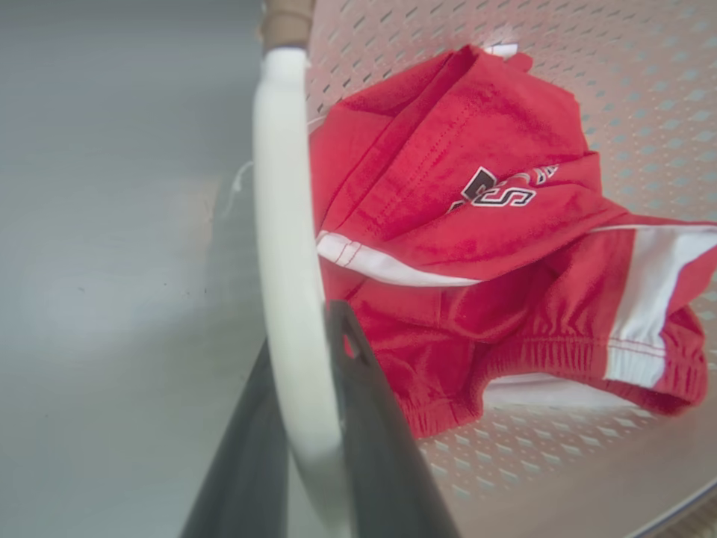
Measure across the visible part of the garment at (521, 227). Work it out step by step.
Actual size ≈ 15.7 cm
Edge pixels: (507, 61), (535, 372)
Size in pixels = sqrt((535 - 507)^2 + (372 - 61)^2) = 312 px
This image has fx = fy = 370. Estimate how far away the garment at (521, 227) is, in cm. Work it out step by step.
Distance from the camera = focal length * actual size / size in pixels = 370 * 15.7 / 312 = 18.6 cm
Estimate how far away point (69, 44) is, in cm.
20.7
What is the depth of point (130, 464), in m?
0.228
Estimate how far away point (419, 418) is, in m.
0.202
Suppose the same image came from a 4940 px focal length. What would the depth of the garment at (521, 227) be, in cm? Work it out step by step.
Distance from the camera = focal length * actual size / size in pixels = 4940 * 15.7 / 312 = 248.6 cm
